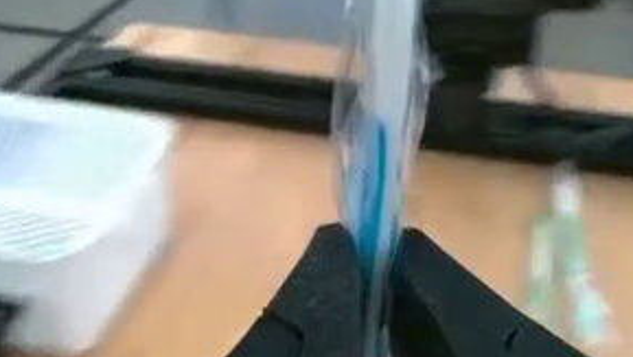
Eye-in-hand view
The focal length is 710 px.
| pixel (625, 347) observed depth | 43.1 cm |
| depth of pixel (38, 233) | 50.4 cm |
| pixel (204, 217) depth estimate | 52.5 cm |
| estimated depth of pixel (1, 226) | 50.8 cm |
